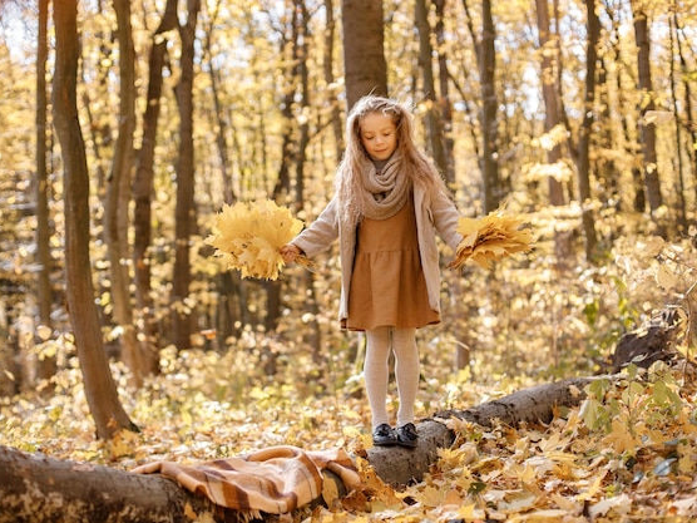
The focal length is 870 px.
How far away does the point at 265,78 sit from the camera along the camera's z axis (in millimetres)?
24231

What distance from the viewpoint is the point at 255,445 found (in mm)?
7011

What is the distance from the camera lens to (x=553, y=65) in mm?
14294

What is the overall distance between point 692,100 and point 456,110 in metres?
6.04

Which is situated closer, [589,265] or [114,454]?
[114,454]

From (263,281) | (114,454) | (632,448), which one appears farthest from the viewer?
(263,281)

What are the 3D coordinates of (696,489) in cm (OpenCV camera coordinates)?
(136, 89, 342)

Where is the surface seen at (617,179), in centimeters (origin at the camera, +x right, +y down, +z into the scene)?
(733, -222, 2381)

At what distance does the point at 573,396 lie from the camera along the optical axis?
251 inches

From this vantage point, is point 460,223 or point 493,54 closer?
point 460,223

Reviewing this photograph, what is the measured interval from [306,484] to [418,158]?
2210 mm

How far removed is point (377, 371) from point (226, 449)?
1.63m

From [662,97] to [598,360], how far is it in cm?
365

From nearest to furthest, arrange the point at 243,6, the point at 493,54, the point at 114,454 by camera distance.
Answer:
the point at 114,454 → the point at 493,54 → the point at 243,6

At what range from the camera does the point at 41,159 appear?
12.2m

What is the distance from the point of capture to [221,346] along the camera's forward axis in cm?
2831

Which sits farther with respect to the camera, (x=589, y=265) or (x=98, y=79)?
(x=98, y=79)

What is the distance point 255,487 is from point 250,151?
28.5 metres

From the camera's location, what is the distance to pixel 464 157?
31.8 metres

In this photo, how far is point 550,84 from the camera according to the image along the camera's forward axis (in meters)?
15.0

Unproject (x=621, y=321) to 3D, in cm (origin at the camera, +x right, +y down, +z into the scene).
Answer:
(304, 67, 973)

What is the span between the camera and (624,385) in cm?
585

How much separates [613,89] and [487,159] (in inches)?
256
